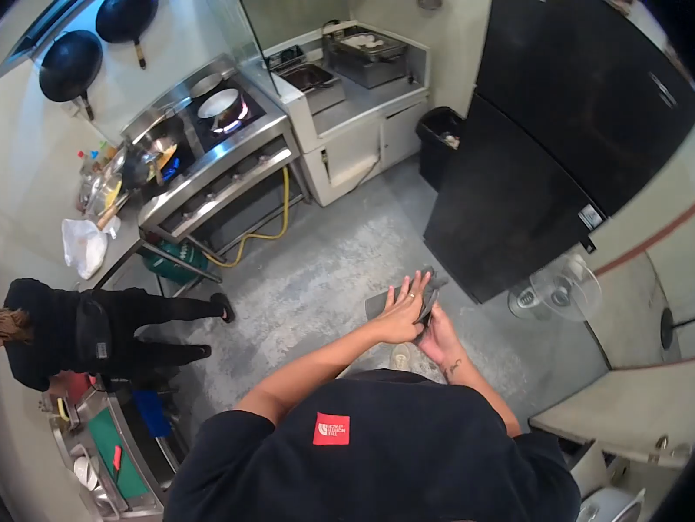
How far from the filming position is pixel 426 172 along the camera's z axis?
1.542m

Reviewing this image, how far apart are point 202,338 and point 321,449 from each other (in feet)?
5.374

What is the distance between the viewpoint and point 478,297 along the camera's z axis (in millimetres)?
1378

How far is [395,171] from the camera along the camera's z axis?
182.6 cm

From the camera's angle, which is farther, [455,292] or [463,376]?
[455,292]

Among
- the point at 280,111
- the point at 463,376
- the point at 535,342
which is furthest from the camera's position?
the point at 535,342

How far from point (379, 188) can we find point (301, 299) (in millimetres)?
884

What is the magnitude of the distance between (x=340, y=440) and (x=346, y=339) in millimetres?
211

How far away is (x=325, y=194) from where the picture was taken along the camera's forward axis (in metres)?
1.562

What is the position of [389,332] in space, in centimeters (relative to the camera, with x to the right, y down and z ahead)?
(6.8, 11.3, 41.2)

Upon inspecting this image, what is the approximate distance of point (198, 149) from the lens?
928 millimetres

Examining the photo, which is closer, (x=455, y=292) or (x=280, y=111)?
(x=280, y=111)

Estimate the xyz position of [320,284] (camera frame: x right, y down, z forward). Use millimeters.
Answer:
(-156, 137, 1544)

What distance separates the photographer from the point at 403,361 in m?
1.253

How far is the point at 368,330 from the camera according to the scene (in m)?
0.408

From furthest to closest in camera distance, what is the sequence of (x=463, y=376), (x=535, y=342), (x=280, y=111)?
(x=535, y=342) → (x=280, y=111) → (x=463, y=376)

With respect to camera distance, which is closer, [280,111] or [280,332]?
[280,111]

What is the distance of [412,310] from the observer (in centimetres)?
44.8

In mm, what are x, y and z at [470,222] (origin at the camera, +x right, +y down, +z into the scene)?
(687, -216, 1372)

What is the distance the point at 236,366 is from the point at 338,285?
0.791 metres

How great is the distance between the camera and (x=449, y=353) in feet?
1.387

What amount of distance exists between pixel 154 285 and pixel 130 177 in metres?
0.895

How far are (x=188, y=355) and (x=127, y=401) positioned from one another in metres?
0.609
